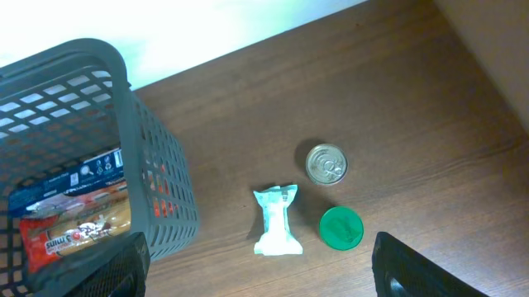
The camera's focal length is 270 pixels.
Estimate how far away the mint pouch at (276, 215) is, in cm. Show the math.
Physical size ≈ 12.0 cm
Edges: (275, 185), (278, 255)
Size in pixels = √((278 - 275)² + (255 - 185)²) = 70 px
Depth = focal length · physical size / size in pixels = 270 · 12.0 / 70 = 46.3 cm
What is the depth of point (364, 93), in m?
0.549
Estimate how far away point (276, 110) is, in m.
0.568
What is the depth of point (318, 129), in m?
0.542
